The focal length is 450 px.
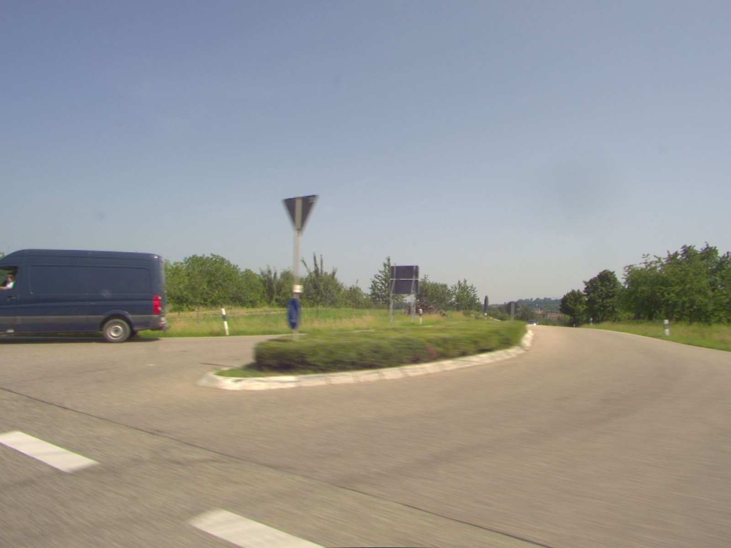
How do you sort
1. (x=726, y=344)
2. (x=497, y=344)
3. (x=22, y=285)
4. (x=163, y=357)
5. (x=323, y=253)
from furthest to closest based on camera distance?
(x=323, y=253) > (x=726, y=344) > (x=22, y=285) > (x=497, y=344) > (x=163, y=357)

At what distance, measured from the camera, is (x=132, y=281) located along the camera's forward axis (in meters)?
13.5

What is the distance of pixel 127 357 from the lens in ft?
31.4

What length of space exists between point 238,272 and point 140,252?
62.8 m

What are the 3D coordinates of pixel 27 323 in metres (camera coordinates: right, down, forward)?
(-9.26, 1.30, 12.52)

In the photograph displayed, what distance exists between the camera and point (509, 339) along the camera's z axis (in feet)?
38.5

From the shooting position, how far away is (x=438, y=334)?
9840 mm

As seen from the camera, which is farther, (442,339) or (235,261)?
(235,261)

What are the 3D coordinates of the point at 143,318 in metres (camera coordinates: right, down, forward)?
(-6.56, 1.27, 13.47)

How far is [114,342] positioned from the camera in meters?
12.0

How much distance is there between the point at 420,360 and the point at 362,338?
48.0 inches

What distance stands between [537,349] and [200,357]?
9.11 metres

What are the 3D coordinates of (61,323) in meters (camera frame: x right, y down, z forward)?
(-8.52, 1.35, 12.82)

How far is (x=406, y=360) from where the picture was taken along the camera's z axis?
335 inches

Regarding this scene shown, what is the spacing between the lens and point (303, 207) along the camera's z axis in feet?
28.1

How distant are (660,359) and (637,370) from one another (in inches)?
130

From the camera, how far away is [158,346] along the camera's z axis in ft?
37.8

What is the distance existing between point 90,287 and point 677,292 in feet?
155

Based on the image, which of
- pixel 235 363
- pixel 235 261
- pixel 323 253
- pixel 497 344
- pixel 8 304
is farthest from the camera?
pixel 235 261

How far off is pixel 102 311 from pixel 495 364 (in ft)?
36.1

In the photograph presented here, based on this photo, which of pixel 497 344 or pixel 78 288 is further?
pixel 78 288

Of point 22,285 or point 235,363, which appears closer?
point 235,363

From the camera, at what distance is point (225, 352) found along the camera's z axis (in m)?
10.6
